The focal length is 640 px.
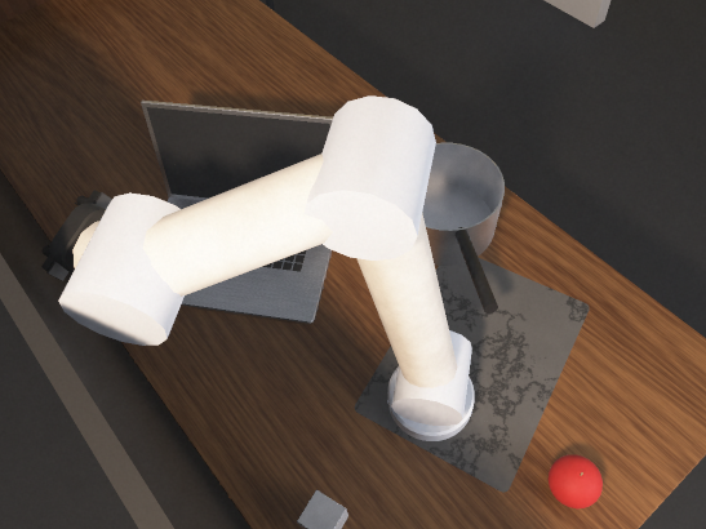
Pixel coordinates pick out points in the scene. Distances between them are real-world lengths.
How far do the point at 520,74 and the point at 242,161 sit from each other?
1.611 meters

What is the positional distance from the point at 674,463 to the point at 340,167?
29.37 inches

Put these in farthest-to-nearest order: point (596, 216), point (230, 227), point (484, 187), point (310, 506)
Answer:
point (596, 216) → point (484, 187) → point (310, 506) → point (230, 227)

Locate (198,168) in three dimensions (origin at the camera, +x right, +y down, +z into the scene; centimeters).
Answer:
(-29.6, -18.4, 121.8)

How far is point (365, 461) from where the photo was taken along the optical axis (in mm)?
990

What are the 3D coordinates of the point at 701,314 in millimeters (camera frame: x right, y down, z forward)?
(1009, 144, 1859)

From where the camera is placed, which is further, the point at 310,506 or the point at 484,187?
the point at 484,187

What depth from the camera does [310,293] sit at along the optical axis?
1.145 metres

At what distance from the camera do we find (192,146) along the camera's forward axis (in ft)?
3.878

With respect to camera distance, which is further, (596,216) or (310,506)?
(596,216)

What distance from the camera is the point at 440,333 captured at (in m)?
0.793

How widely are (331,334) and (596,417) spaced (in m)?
0.449

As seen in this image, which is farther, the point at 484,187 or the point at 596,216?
the point at 596,216

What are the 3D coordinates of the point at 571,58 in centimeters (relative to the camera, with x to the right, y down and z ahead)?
(84.3, -79.6, 247.3)

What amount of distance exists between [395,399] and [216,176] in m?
0.576

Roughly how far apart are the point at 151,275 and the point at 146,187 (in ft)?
2.609

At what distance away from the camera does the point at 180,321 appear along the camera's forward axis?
114.5cm

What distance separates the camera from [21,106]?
148.2cm

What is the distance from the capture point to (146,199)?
61.3cm

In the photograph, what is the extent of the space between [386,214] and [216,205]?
0.161 meters

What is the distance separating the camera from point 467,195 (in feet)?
4.102

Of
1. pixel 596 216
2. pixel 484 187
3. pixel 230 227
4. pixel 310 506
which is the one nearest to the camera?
pixel 230 227

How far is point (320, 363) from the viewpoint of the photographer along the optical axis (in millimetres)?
1084
